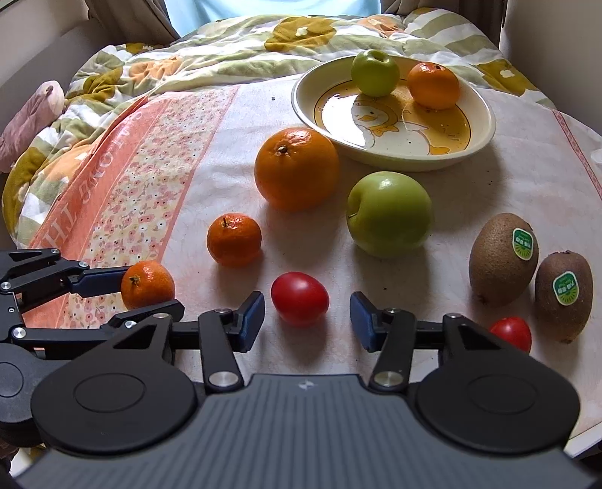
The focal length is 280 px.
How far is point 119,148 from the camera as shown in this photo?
302 millimetres

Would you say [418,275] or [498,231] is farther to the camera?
[418,275]

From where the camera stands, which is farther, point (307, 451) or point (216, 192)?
point (216, 192)

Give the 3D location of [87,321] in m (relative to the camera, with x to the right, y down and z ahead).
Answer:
(-0.183, 0.077, 0.176)

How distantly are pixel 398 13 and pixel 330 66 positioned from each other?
1.085 metres

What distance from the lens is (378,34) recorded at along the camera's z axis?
0.705 metres

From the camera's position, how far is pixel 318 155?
0.178m

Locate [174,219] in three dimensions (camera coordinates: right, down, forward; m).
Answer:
(-0.111, -0.010, 0.222)

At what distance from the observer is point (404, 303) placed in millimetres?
163

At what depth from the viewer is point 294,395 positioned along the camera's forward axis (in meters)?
0.052

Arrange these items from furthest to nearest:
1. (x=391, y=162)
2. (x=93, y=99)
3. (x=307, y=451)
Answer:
1. (x=93, y=99)
2. (x=391, y=162)
3. (x=307, y=451)

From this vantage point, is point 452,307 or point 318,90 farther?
point 318,90

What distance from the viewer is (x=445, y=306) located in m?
0.157

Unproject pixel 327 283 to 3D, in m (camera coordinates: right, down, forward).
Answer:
(0.015, 0.033, 0.176)

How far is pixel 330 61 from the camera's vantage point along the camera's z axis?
27.6 centimetres

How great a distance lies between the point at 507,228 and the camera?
140 millimetres

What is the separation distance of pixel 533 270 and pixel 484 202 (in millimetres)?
80

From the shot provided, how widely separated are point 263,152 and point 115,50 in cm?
140.5

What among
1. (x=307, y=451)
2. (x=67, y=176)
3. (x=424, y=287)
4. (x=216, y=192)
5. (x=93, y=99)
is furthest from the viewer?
(x=93, y=99)

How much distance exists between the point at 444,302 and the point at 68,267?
23.7cm

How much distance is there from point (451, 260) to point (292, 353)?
12.1 centimetres

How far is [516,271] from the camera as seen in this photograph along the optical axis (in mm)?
128

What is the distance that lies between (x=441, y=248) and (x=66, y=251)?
0.346 meters
